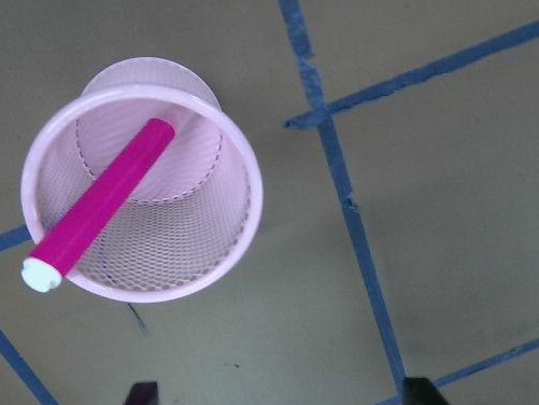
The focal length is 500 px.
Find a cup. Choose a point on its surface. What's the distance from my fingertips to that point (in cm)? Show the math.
Where the fingertips would meet: pixel (278, 399), depth ≈ 16.0 cm
Cup: pixel (245, 192), depth ≈ 20.9 cm
Ahead = object depth - fingertip depth = 20.9 - 16.0 = 4.9 cm
Right of the fingertips ≈ -1.0 cm
Down from the fingertips ≈ -6.9 cm
Total distance = √(ahead² + right² + down²) = √(4.9² + (-1.0)² + (-6.9)²) = 8.5 cm
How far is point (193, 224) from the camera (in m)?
0.253
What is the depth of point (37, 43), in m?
0.249
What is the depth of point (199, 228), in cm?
24.5
